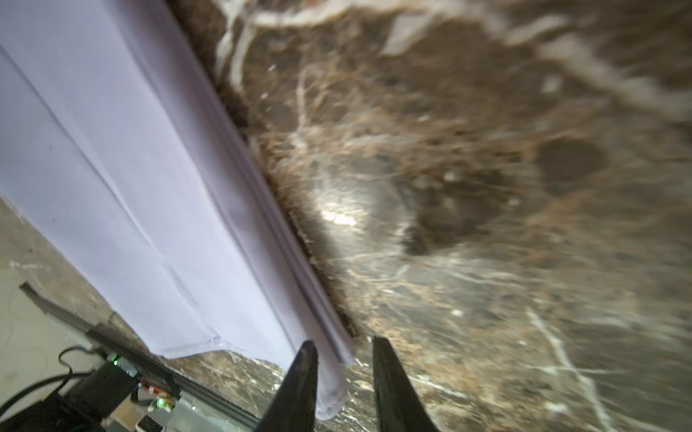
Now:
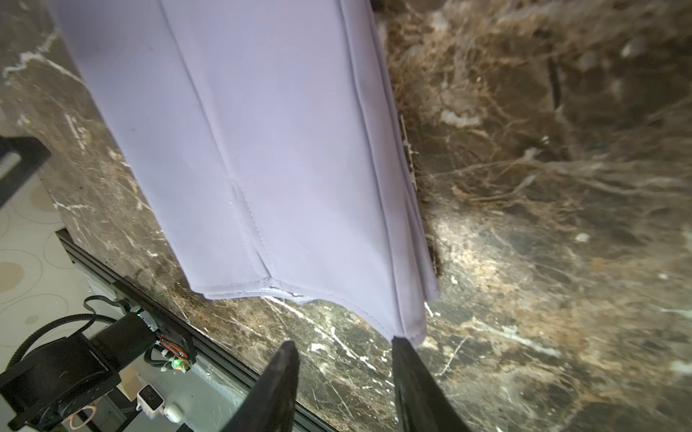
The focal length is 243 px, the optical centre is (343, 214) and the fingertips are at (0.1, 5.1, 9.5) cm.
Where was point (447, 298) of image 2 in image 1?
[369, 353]
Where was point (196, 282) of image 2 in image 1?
[153, 345]
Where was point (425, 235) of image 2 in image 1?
[334, 307]
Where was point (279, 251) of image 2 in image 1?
[217, 317]
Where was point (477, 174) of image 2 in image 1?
[363, 261]
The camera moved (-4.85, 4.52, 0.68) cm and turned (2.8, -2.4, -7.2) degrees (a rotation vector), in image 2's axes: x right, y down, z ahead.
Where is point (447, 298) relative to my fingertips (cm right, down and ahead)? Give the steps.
Same point in image 1: (369, 353)
Lens distortion: small
Corrected for the turn = (369, 353) rotated by (-2.8, 2.4, 7.2) degrees = (361, 373)
Shift in x = 361 - 447 = -86 px
Pixels from centre = 361 - 343 = 18 px
Depth = (focal length × move right - pixels from centre × move ahead) / shift = (243 × (-4.85) - 18 × 0.68) / (-86) = (-1178.55 - 12.24) / (-86) = -1190.79 / (-86) = 13.8 cm
Right of the camera ≈ 5.9 cm
Down from the camera ≈ 4.4 cm
Offset = (right, down, depth) - fingertips = (5.9, 4.4, 13.8) - (0.1, 5.1, 9.5) = (5.8, -0.7, 4.3) cm
Between the fingers? no
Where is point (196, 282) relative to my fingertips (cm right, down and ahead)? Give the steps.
Same point in image 1: (153, 345)
Lens distortion: small, but non-square pixels can throw off triangulation
Depth ≈ 22.0 cm
Right of the camera ≈ -13.4 cm
Down from the camera ≈ 5.7 cm
Offset = (right, down, depth) - fingertips = (-13.4, 5.7, 22.0) - (0.1, 5.1, 9.5) = (-13.5, 0.6, 12.5) cm
Between the fingers? no
